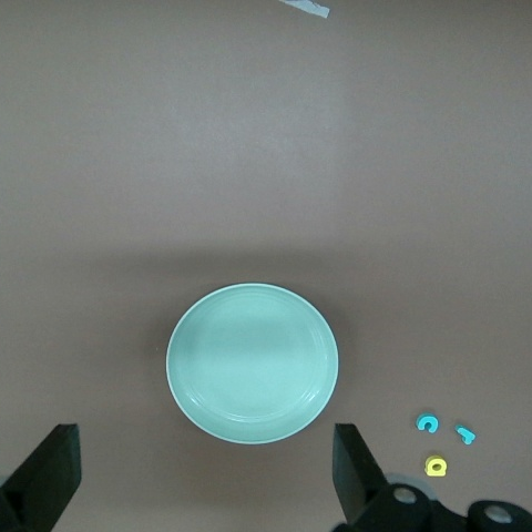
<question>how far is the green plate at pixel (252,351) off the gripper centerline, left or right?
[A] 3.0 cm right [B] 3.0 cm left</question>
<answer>A</answer>
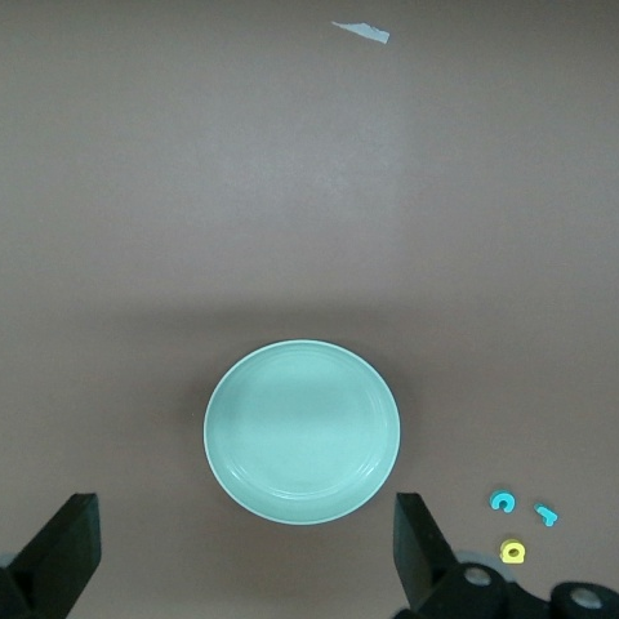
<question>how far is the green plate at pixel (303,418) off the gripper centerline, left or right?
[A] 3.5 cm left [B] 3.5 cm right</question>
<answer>B</answer>
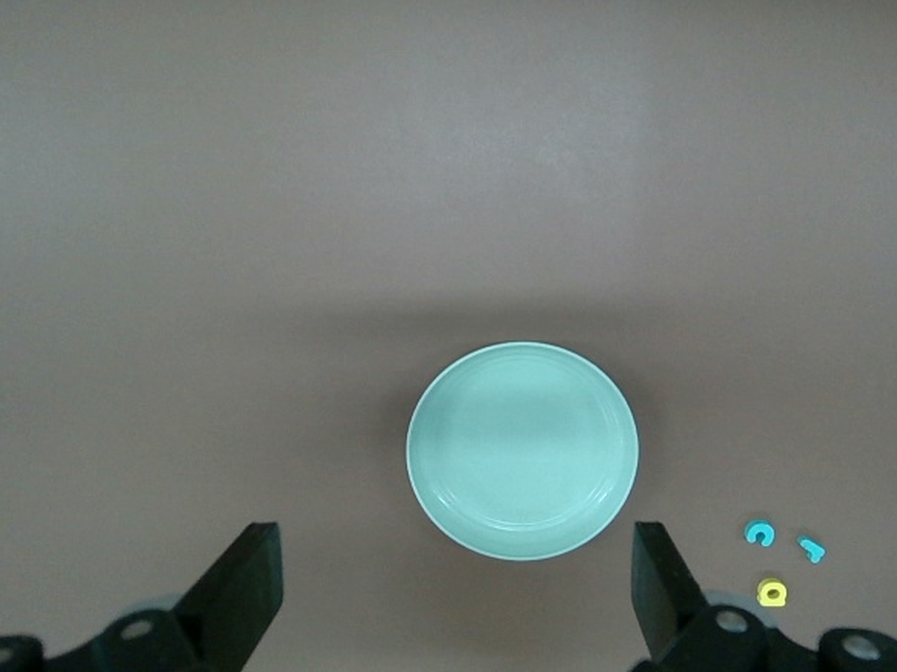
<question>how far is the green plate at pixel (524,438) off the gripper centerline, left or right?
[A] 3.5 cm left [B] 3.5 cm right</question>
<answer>B</answer>
